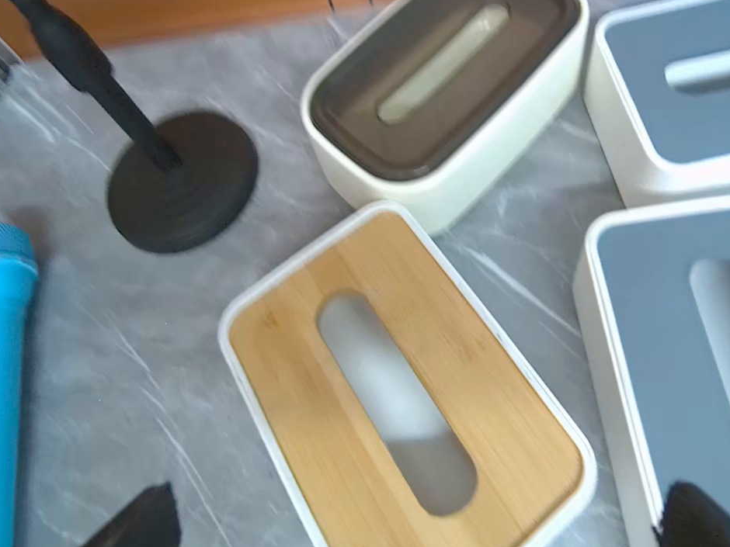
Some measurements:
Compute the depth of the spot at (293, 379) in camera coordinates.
It's 285 millimeters away.
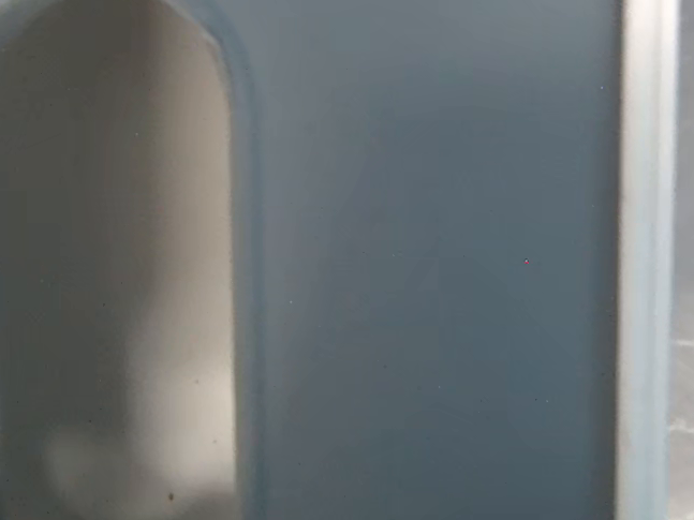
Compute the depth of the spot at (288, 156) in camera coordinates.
It's 79 millimeters away.
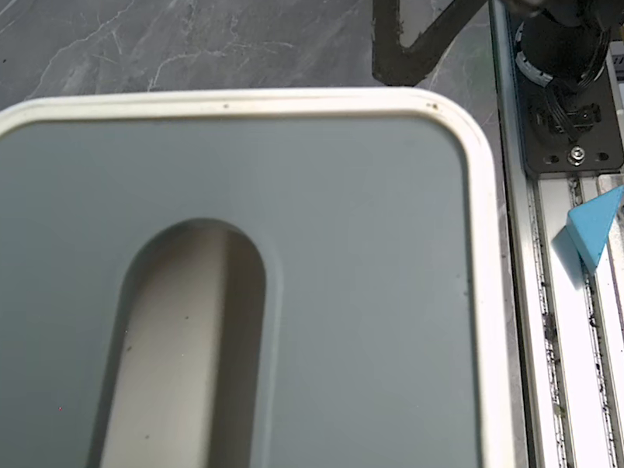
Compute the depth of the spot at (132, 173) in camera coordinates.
It's 123 millimeters away.
